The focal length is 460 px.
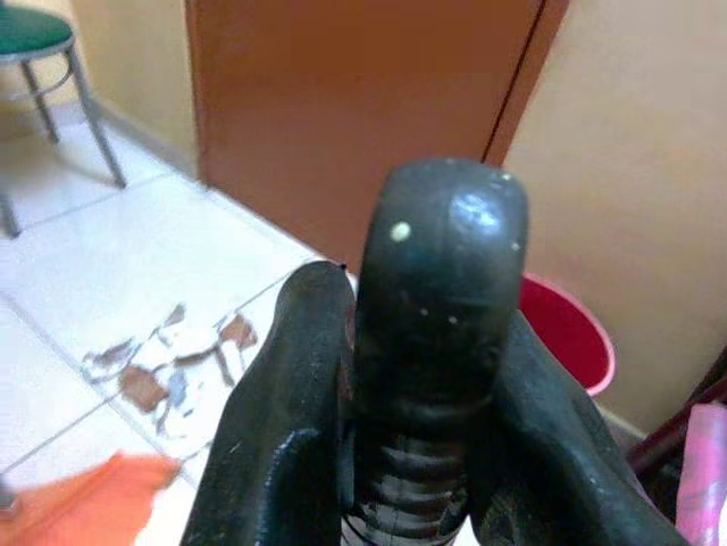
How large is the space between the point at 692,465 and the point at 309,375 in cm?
72.5

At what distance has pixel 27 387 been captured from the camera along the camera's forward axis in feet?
2.823

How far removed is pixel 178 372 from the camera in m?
0.919

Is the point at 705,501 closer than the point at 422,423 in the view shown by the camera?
No

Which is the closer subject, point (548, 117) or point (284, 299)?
point (284, 299)

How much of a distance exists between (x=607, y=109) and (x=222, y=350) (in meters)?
0.812

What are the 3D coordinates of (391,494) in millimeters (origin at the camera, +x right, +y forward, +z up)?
(4, 69, -34)

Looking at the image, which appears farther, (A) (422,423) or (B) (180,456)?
(B) (180,456)

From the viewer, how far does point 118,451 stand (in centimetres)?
80.4

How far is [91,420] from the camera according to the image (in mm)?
834

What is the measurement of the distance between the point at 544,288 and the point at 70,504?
0.865 m

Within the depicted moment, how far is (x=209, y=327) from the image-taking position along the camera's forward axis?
101.3 centimetres

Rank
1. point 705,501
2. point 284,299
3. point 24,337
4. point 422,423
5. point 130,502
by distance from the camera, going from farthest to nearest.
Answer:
point 24,337 > point 130,502 > point 705,501 > point 284,299 > point 422,423

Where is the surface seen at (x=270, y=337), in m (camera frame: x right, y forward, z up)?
(-0.014, 0.071, -0.011)

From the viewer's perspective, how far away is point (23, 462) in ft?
2.530

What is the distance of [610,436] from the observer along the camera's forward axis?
6.2 cm

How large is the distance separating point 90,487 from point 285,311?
873mm

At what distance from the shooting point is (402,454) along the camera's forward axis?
0.065 m

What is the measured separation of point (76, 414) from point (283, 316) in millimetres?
951

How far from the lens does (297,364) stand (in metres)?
0.062

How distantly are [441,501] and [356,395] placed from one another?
2.3 centimetres

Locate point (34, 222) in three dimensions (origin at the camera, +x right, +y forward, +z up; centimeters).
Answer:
(-83.7, 117.9, 10.9)

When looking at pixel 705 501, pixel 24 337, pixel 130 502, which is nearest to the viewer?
pixel 705 501
